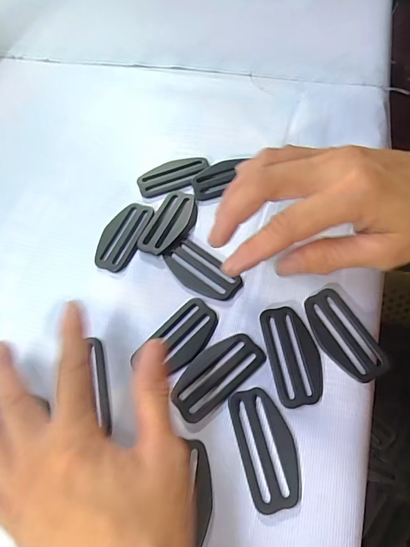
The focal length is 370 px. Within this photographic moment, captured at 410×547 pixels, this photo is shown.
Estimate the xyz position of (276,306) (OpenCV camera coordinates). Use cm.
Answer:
(4.6, 2.1, 24.0)

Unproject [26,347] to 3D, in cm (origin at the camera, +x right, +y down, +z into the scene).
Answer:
(-11.4, 4.7, 23.8)

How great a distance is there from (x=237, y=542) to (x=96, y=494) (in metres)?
0.081

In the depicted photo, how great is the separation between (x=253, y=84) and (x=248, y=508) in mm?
332

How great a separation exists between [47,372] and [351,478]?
0.596 feet

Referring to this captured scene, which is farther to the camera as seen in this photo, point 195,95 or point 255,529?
point 195,95

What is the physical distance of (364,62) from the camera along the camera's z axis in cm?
35.2

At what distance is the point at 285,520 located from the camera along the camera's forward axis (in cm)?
18.4

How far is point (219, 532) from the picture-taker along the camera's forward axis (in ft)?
0.605

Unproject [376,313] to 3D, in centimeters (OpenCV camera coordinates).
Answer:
(10.8, 2.5, 23.7)

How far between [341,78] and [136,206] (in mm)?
228

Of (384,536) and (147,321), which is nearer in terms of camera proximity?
(147,321)

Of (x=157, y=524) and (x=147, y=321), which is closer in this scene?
(x=157, y=524)

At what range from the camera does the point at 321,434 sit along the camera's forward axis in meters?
0.203

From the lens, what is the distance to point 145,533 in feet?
0.462

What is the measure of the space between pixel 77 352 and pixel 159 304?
68mm

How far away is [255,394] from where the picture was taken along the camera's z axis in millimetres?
214

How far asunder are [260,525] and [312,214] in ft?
0.507

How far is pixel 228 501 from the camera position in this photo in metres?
0.190

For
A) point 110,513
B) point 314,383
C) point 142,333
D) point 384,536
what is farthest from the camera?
point 384,536

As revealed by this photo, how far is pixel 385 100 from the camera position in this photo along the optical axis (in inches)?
12.90

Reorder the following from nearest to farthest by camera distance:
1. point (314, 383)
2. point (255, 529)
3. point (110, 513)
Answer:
1. point (110, 513)
2. point (255, 529)
3. point (314, 383)

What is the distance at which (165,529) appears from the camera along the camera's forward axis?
144 millimetres
